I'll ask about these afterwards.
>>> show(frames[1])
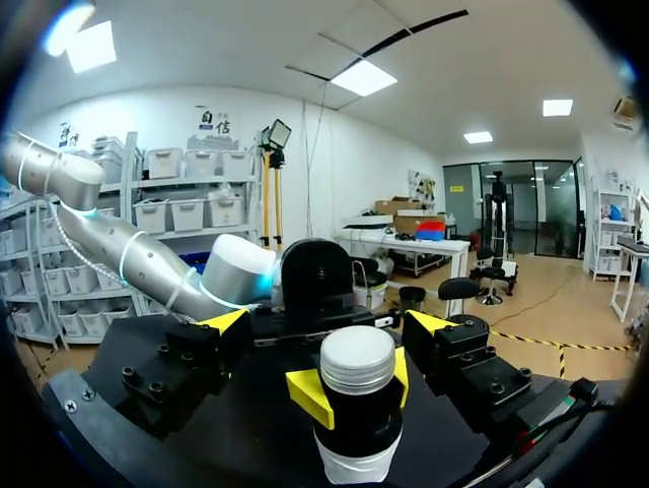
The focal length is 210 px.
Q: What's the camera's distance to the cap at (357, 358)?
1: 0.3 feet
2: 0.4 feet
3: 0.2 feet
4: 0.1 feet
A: 1
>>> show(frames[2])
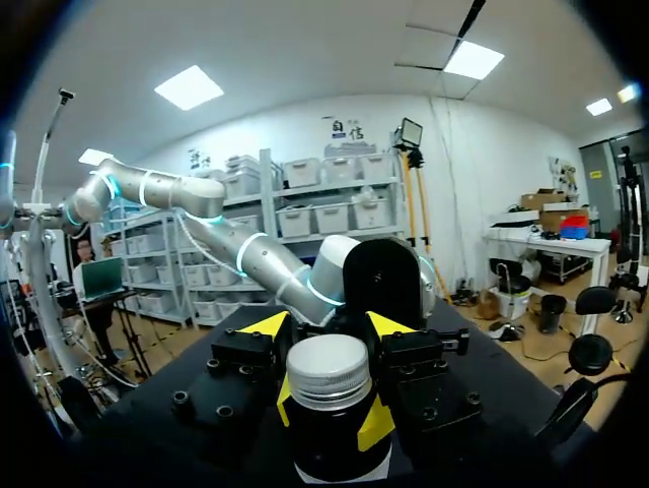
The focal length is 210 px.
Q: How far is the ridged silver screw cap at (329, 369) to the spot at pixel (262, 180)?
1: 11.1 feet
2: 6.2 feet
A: 2
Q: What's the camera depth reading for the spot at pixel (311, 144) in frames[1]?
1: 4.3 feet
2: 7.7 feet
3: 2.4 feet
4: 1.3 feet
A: 2
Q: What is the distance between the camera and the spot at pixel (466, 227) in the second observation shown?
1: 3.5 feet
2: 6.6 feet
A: 2
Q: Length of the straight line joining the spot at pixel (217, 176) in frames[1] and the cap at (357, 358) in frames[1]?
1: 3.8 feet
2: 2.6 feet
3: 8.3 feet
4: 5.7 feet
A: 4
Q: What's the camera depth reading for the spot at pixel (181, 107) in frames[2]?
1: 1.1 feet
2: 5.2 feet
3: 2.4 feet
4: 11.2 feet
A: 2
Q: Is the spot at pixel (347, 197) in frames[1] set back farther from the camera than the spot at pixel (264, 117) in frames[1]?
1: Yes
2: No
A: 1
